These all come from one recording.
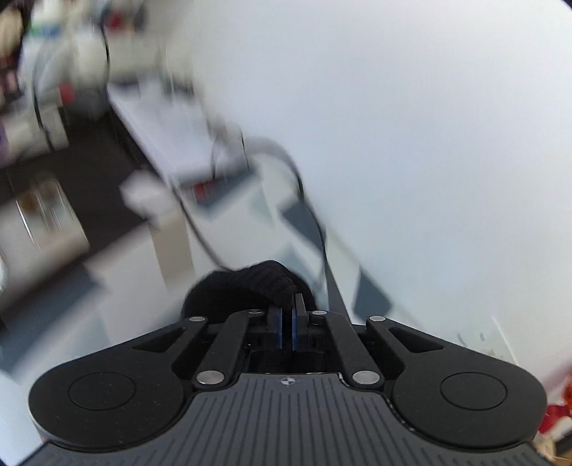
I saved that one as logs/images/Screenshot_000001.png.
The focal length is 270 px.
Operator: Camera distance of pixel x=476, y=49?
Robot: 24.4 centimetres
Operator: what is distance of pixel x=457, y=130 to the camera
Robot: 32.1 centimetres
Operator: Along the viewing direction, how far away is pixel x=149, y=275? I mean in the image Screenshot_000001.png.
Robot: 23.1 centimetres
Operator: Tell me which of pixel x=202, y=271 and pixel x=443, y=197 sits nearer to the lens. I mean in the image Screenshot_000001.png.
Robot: pixel x=202, y=271
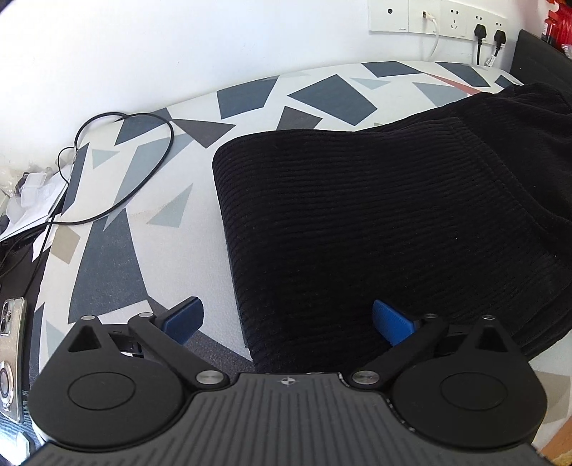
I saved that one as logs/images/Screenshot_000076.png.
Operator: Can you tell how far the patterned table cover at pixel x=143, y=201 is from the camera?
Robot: 26.8 centimetres
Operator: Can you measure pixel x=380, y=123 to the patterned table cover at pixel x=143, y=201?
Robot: 29.2 centimetres
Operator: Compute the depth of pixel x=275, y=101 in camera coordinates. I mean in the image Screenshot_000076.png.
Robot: 34.5 centimetres
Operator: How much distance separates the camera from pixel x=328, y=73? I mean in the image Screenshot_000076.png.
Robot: 38.3 centimetres
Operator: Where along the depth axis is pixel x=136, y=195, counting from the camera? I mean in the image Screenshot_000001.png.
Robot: 27.1 centimetres
